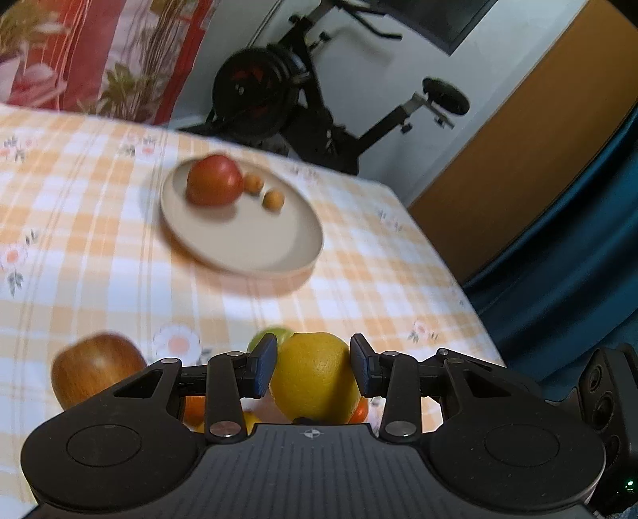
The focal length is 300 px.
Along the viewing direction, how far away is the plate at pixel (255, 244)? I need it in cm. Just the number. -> 32.5
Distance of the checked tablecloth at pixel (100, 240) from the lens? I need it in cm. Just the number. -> 22.4
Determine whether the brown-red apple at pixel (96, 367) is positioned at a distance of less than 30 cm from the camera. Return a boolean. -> True
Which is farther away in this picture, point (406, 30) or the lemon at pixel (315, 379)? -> point (406, 30)
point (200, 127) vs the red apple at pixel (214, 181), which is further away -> point (200, 127)
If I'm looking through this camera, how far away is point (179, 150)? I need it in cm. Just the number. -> 36.9
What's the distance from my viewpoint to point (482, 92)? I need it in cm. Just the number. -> 103.9
